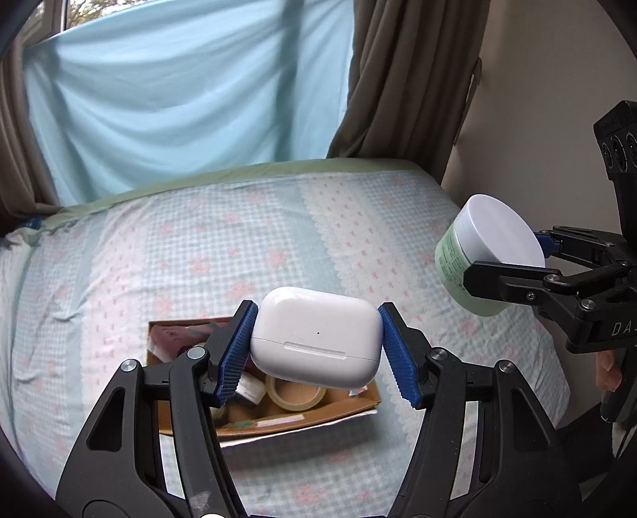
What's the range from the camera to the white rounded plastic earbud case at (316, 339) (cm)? around 9.8 cm
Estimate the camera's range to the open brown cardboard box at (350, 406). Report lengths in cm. around 28.5 cm
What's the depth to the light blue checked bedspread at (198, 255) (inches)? around 19.4 in
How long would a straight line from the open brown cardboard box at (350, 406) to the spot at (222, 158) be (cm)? around 91.9 cm
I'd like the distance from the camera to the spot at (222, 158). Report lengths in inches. around 34.4 in
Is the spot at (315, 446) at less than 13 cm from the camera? no
